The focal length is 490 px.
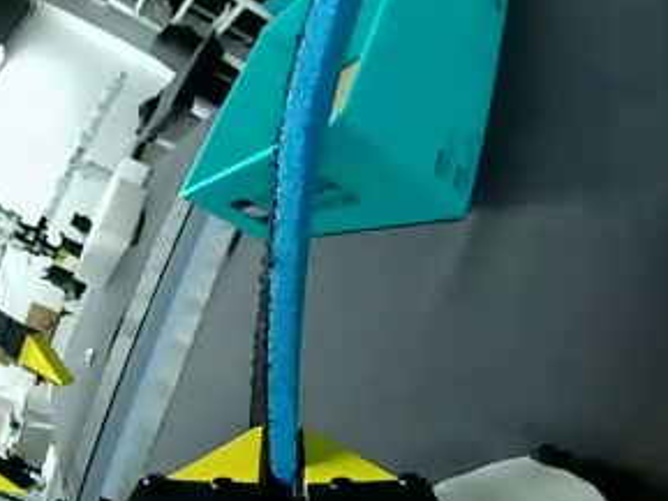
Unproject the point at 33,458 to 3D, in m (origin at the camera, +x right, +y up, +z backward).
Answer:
(-2.588, -1.847, -3.377)

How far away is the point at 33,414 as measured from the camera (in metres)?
3.511

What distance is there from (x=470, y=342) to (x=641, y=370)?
0.129 m

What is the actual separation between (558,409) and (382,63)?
0.849 ft

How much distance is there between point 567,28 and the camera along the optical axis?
14.20 inches

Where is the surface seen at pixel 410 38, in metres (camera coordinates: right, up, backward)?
(0.062, 0.166, -0.352)

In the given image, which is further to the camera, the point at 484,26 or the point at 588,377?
the point at 484,26

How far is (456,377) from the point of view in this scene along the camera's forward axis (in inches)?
12.53

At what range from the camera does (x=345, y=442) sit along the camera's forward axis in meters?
0.375

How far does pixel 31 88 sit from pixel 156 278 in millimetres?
4104

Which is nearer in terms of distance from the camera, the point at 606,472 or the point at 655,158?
the point at 606,472

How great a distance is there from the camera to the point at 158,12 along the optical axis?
169.30 inches

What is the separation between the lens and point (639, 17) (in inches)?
11.67

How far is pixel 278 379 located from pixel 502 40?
450 millimetres

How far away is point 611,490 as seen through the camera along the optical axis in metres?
0.198

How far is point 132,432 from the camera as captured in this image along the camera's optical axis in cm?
106.8

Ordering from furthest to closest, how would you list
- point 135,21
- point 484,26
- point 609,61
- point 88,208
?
point 135,21 → point 88,208 → point 484,26 → point 609,61

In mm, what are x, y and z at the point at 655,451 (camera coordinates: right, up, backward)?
(164, -99, -190)

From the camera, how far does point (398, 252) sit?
0.432 m

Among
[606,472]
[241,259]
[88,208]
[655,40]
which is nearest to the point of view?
[606,472]

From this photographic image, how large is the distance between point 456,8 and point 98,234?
1664 millimetres

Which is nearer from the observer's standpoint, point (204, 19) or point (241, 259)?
point (241, 259)

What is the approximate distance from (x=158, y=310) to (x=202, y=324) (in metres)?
0.442
